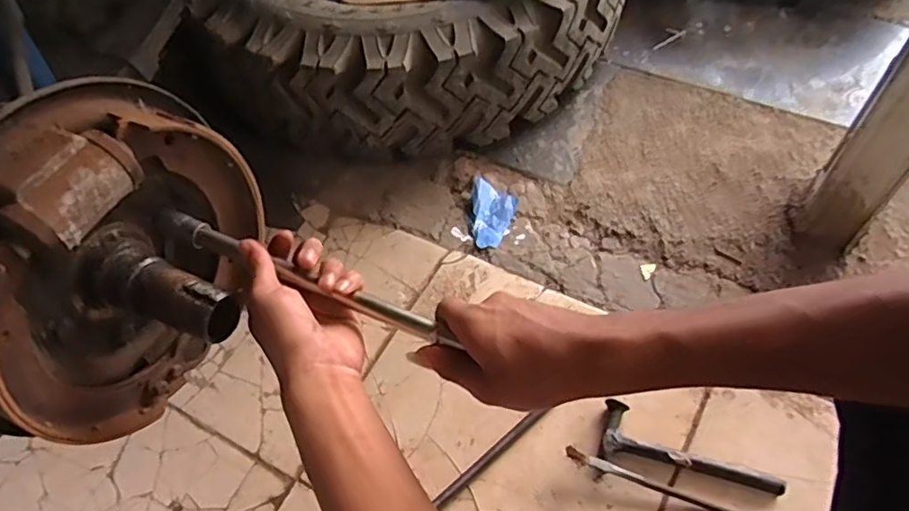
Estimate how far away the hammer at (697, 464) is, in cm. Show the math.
Edge pixels: (604, 403), (785, 491)
Physical size parallel to the image plane ≈ 24.0 cm
Apparent size = √((785 - 604)² + (491 - 403)²) = 201 px
Focal length ≈ 600 px
Depth = focal length × physical size / apparent size = 600 × 24.0 / 201 = 71.6 cm
